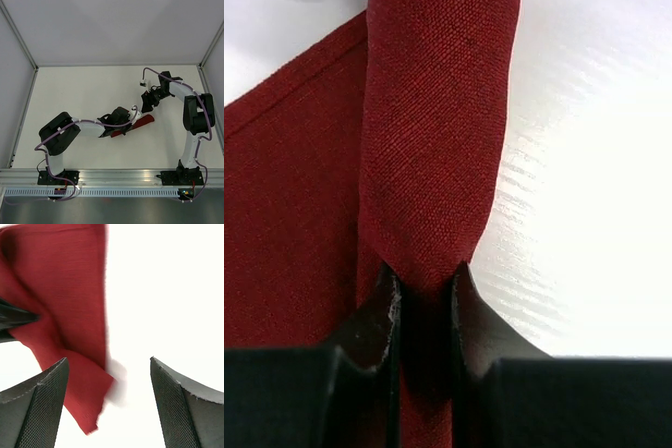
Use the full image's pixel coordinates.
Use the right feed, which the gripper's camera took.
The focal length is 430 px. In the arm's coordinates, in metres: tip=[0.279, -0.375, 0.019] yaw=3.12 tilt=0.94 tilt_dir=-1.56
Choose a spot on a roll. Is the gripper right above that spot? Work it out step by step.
Roll: pixel (438, 118)
Spot straight below the gripper: (427, 272)
Offset right in the image ≈ 0.006 m
Offset up in the image ≈ 0.045 m
Image right, in the arm's axes = (cos(yaw), sin(yaw)) = (cos(3.12), sin(3.12)) = (-1.000, 0.022)
Image up, in the arm's axes = (-sin(yaw), cos(yaw)) = (-0.022, -1.000)
Move = offset right · image right + offset up · image up = 0.006 · (-1.000, 0.022) + 0.045 · (-0.022, -1.000) = (-0.007, -0.045) m
Target = tip + move = (0.279, -0.375) + (-0.007, -0.045) = (0.272, -0.420) m
Distance to move = √((-0.007)² + (-0.045)²) = 0.046 m
Lined up (within 0.02 m)? 0.046 ≥ 0.02, so no
